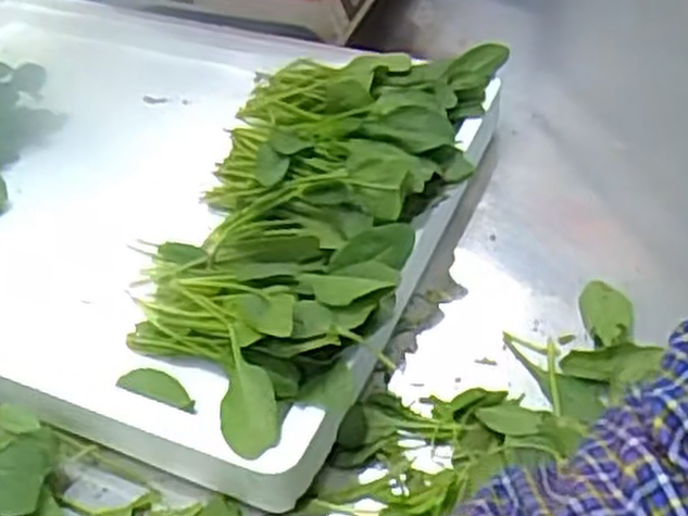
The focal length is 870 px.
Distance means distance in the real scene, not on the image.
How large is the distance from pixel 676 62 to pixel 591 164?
1.034 ft

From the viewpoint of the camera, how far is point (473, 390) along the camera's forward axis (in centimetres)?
60.4

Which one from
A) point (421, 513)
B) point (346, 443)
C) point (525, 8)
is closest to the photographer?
point (421, 513)

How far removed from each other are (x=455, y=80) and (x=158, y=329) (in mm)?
342

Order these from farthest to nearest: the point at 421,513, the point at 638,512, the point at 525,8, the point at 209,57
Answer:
1. the point at 525,8
2. the point at 209,57
3. the point at 421,513
4. the point at 638,512

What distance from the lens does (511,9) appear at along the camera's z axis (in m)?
1.629

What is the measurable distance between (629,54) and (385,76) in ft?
4.104

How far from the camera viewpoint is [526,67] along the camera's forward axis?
1.801m

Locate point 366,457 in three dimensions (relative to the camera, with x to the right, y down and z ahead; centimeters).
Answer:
(1.5, 13.0, 57.3)

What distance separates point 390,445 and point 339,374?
60 mm

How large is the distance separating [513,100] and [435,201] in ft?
4.251

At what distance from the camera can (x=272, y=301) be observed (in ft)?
1.857

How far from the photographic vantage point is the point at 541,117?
6.354 feet

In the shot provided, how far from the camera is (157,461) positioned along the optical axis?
561 mm

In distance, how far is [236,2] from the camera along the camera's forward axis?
87.0 centimetres

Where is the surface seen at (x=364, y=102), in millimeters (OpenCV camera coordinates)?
(16, -124, 697)

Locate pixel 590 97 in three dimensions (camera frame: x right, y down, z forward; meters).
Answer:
(0.543, -0.355, 1.945)

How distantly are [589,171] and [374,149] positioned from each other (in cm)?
159.9

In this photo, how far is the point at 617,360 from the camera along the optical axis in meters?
0.605

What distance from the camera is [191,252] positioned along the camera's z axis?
0.669m

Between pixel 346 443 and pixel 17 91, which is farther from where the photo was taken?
pixel 17 91

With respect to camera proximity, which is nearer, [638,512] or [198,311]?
[638,512]

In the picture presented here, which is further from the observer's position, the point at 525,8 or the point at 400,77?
the point at 525,8
